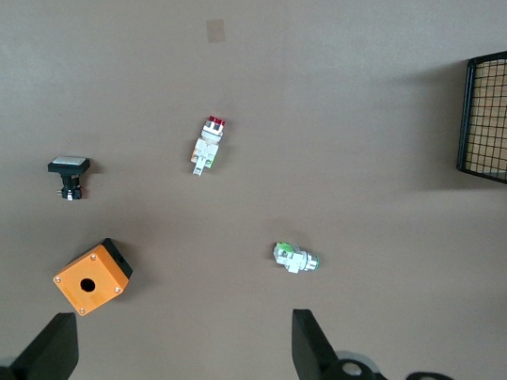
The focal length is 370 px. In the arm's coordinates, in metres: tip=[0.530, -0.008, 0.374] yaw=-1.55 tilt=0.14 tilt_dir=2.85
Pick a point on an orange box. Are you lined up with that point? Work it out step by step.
Orange box: at (97, 277)
Going straight down, the gripper lands at: (214, 166)
Error right in the picture ~ -0.163 m
Error up in the picture ~ -0.143 m
Picture right, in the arm's axes = (cos(yaw), sin(yaw)) = (cos(-1.55), sin(-1.55)) = (0.021, -1.000)
Picture up, in the arm's axes = (-sin(yaw), cos(yaw)) = (1.000, 0.021)
Move = error right * picture right + error up * picture up = -0.163 * (0.021, -1.000) + (-0.143) * (1.000, 0.021) = (-0.146, 0.160) m
New position = tip + move = (0.530, -0.008) + (-0.146, 0.160) = (0.384, 0.152) m
Distance to move = sqrt((-0.146)**2 + 0.160**2) = 0.217 m
Lined up (within 0.02 m)? 0.217 >= 0.02, so no
